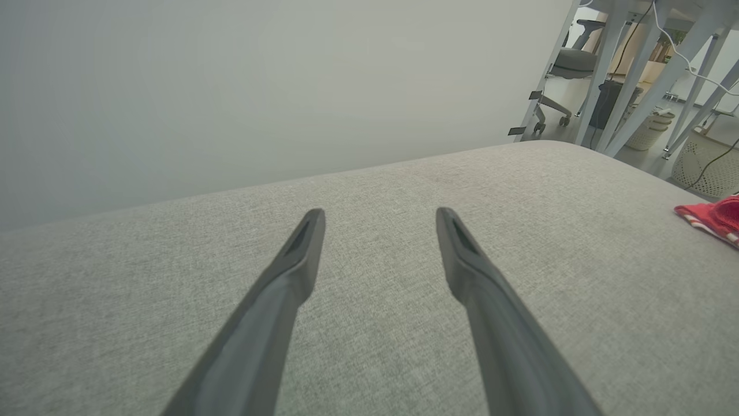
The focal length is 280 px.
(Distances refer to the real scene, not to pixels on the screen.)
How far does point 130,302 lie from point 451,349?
0.525ft

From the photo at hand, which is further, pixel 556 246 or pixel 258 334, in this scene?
pixel 556 246

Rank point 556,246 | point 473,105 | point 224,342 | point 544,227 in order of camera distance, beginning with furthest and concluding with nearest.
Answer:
point 473,105
point 544,227
point 556,246
point 224,342

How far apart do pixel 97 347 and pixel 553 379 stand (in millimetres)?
167

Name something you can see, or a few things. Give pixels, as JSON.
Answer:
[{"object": "garment", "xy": [713, 218]}]

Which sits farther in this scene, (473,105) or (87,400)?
(473,105)

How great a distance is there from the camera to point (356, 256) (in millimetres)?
180

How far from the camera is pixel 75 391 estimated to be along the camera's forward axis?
0.10 metres

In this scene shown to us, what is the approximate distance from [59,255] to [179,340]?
0.10 meters

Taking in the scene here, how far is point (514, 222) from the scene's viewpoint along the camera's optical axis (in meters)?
0.23

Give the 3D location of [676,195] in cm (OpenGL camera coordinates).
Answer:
(40.2, 0.4, -34.6)

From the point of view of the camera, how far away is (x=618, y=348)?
0.14 meters

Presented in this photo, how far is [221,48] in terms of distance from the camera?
355mm

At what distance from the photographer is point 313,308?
0.474ft

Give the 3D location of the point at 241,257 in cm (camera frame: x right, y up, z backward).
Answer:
(-7.7, -3.6, -16.9)

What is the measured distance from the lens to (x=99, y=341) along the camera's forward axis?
0.385ft

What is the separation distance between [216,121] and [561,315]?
17.58 inches

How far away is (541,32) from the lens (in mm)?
586
